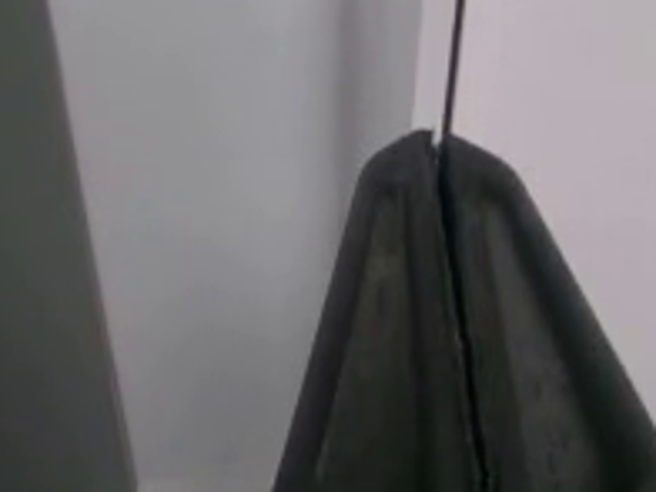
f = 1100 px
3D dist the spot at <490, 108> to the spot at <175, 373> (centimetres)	38.3
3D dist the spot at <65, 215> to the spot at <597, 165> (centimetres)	26.9
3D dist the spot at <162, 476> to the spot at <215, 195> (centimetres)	22.3
